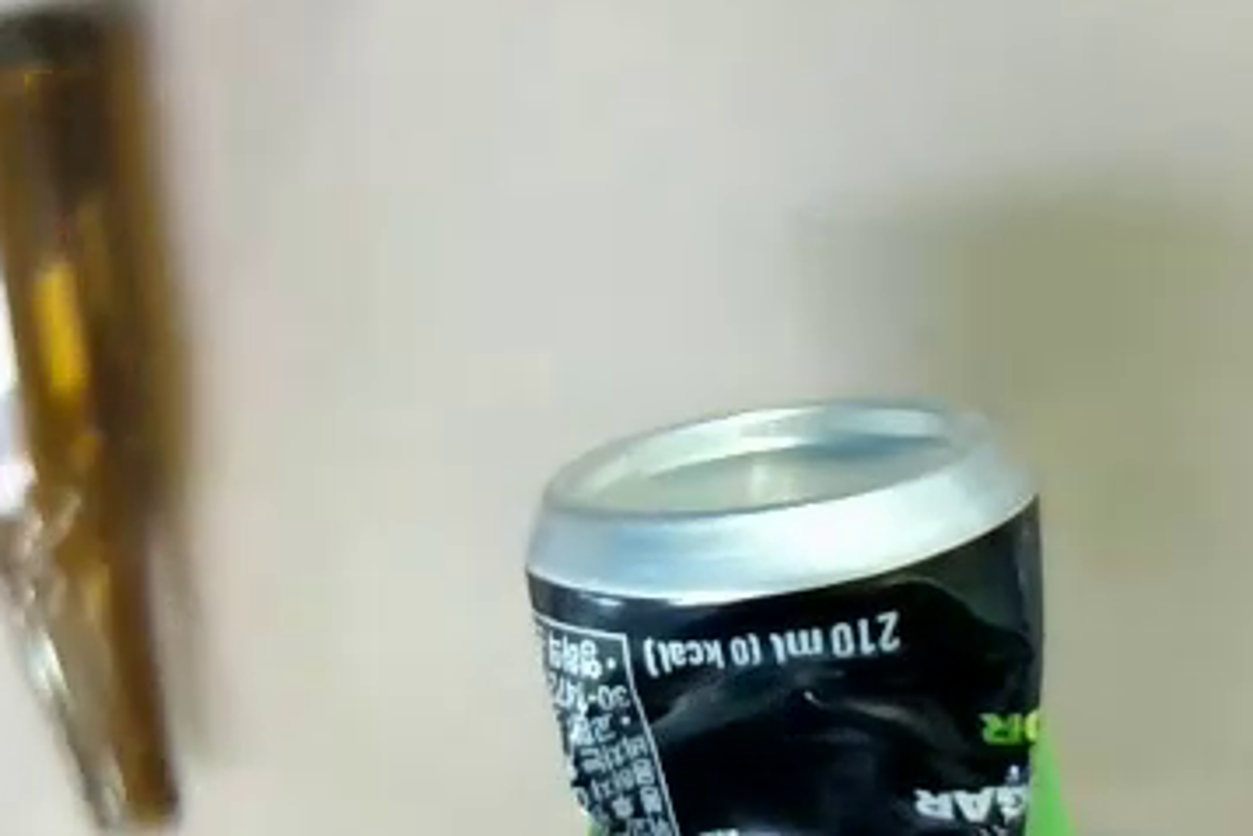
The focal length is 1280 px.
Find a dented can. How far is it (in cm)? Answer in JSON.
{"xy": [799, 746], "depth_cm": 10.5}
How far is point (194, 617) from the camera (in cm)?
28.9
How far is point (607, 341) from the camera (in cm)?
24.8
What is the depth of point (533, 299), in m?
0.248
